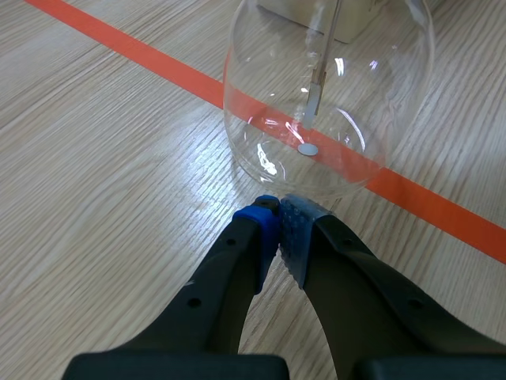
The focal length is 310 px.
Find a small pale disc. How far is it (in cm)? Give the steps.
Pixel: (308, 150)
Edge pixels: (297, 149), (317, 149)
Apparent size = 317 − 297 = 20 px
Actual size ≈ 1.2 cm
Depth = focal length × actual size / apparent size = 310 × 1.2 / 20 = 18.6 cm
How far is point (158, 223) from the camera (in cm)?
16.5
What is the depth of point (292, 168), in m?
0.18
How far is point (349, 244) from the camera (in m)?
0.11
